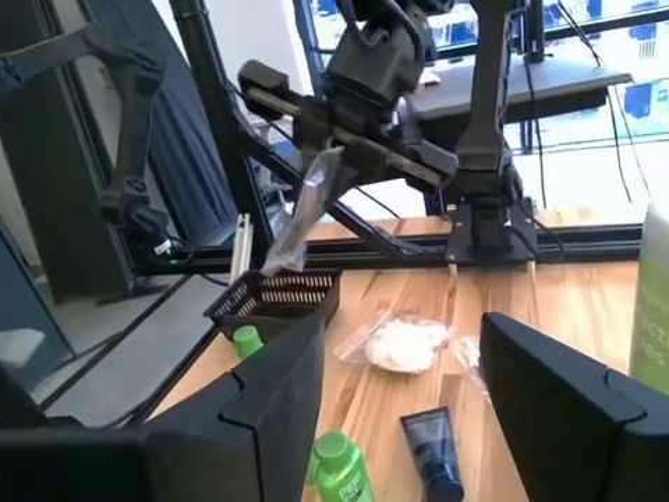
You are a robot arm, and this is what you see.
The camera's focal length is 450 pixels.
How big is the sideways gap from the hand to the little green bottle @ 337,469, and which way in centimetres?
Answer: left: 3.0
How much does the wrist need to advance for the fingertips to be even with the little green bottle @ 337,469 in centimetres? Leave out the unit.
Answer: 13.0
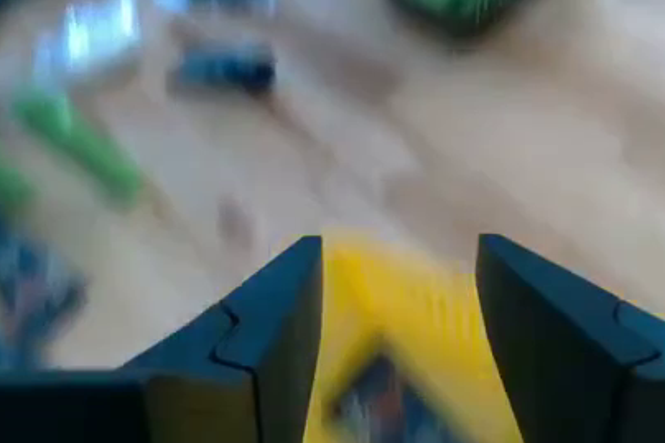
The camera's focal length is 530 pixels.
How much does the wrist need to advance for the fingertips to be even with the yellow basket @ 400,303 in centimetres? Leave out the unit.
Answer: 11.2
